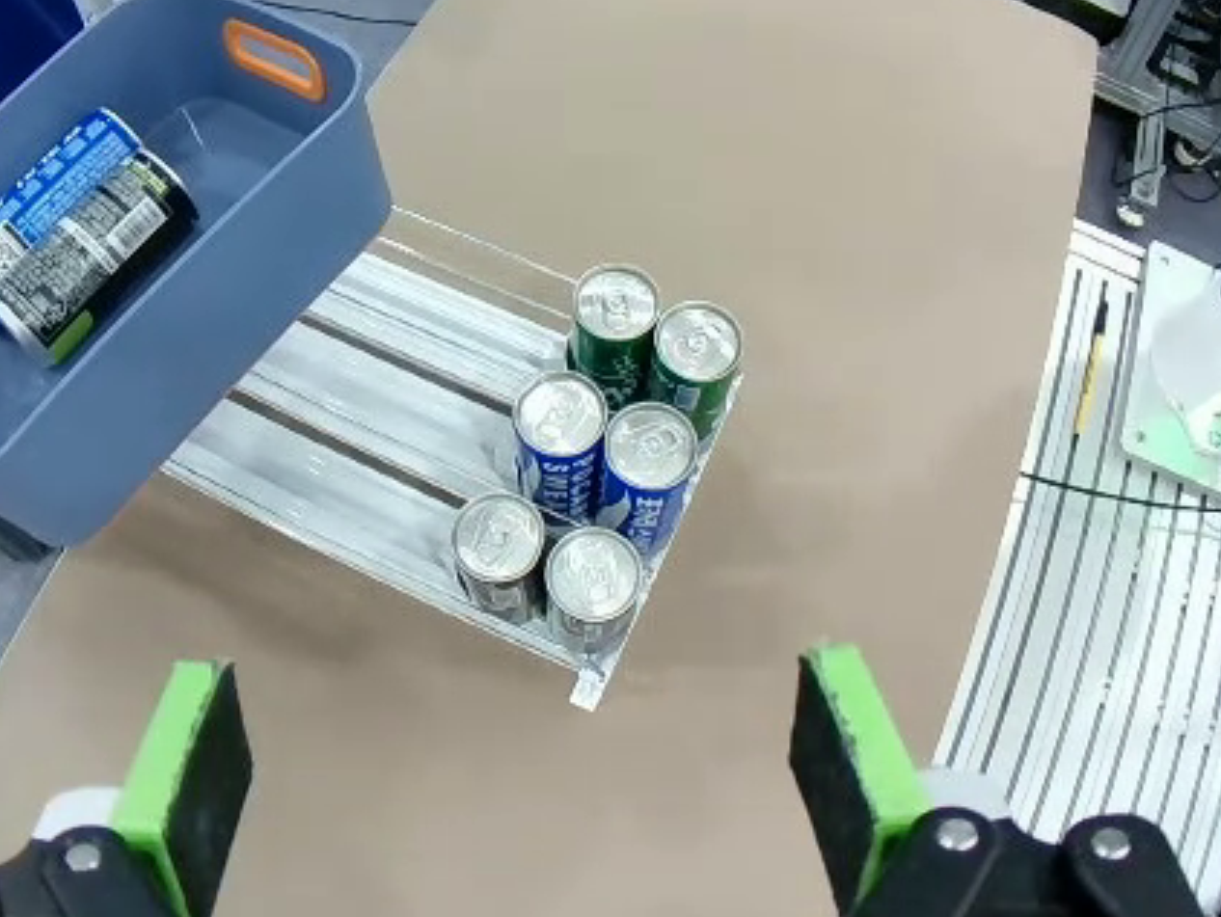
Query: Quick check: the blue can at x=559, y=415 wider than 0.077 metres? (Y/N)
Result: N
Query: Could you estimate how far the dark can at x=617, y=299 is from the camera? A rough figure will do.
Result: about 60 centimetres
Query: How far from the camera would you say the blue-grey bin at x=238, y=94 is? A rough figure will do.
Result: about 59 centimetres
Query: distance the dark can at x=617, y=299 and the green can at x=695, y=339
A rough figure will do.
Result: about 5 centimetres
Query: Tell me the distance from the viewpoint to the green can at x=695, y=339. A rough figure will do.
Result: about 59 centimetres
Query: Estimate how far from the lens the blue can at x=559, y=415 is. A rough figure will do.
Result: about 57 centimetres
